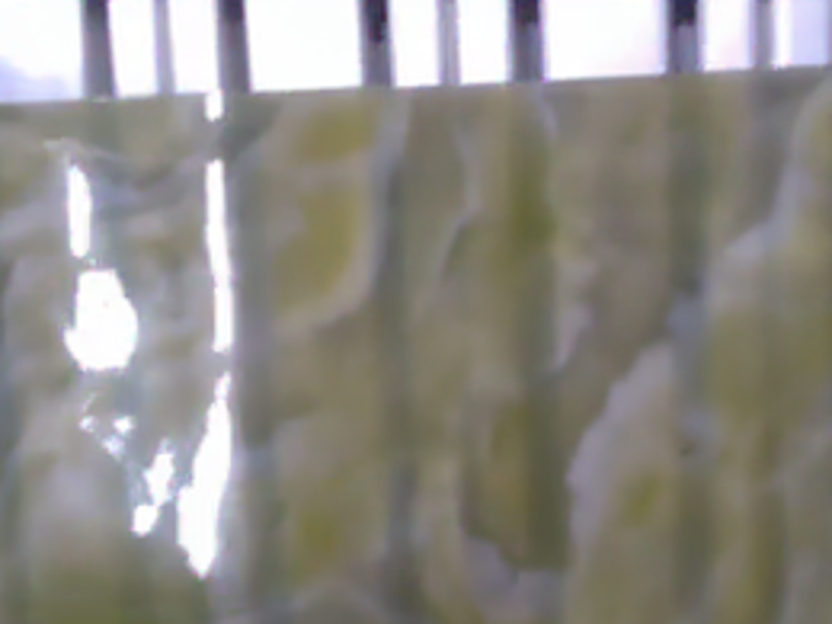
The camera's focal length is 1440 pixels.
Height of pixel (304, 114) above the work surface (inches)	0.0
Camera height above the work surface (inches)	14.0
